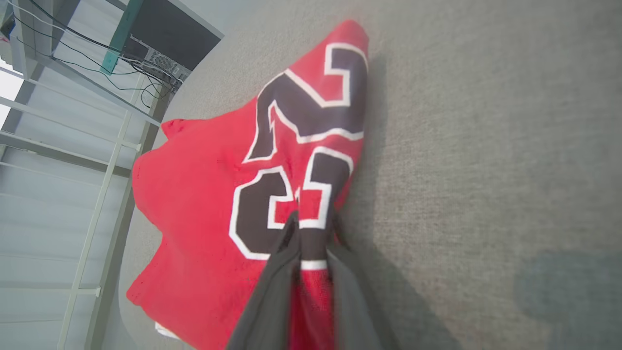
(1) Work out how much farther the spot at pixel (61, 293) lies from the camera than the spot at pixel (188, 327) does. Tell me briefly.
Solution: It's 1.445 m farther away.
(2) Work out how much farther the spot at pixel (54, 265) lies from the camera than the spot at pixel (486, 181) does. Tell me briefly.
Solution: It's 1.475 m farther away.
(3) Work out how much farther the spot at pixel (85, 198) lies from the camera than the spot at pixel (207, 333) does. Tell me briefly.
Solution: It's 1.553 m farther away.
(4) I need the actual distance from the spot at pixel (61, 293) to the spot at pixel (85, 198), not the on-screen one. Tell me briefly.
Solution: About 0.667 m apart.
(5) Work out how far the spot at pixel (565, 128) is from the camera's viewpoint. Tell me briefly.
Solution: Somewhere near 0.064 m.
